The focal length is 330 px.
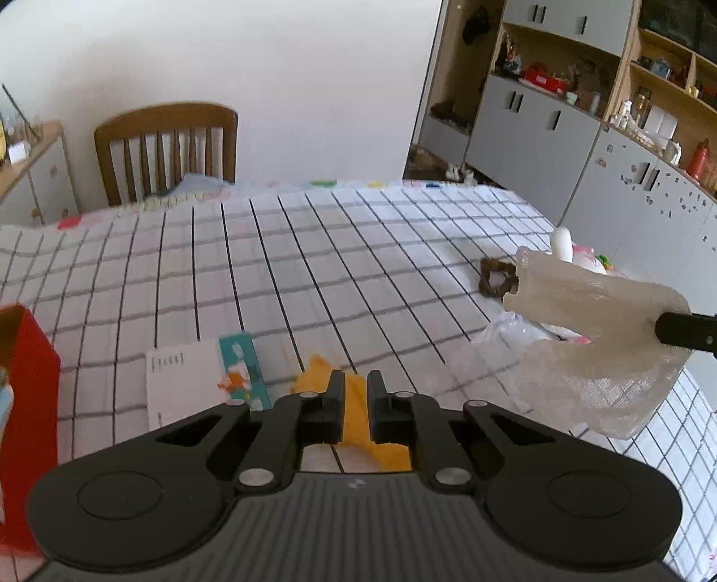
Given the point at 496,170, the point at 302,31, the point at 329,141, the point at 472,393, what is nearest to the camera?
the point at 472,393

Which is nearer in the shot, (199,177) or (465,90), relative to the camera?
(199,177)

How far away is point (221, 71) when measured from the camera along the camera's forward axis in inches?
30.97

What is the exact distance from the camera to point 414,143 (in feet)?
9.424

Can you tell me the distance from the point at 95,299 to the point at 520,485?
1.164 feet

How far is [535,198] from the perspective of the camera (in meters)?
2.004

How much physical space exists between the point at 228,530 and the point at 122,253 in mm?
368

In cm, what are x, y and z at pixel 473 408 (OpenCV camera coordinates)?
(3.4, 3.2, 9.0)

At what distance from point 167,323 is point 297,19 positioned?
1.017m

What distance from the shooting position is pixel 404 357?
0.903 feet

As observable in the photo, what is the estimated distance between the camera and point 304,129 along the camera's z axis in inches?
41.51

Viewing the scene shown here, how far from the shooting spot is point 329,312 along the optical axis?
29.8 centimetres

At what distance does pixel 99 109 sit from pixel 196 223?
80.6 centimetres

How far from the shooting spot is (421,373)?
0.265 metres

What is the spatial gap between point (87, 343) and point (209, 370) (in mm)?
137

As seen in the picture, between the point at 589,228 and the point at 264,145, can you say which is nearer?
the point at 264,145

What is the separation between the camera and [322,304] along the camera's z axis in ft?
0.999

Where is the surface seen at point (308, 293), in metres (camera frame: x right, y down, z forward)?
(-0.044, -0.004, 0.312)

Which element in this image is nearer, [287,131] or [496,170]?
[287,131]

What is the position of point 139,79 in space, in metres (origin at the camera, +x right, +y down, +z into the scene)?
(-0.637, -0.644, 0.673)

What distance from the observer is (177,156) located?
840mm

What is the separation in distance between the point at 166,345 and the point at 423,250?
0.297 meters

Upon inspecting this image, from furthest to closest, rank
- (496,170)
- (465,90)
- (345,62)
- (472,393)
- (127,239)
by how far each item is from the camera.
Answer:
(465,90)
(496,170)
(345,62)
(127,239)
(472,393)
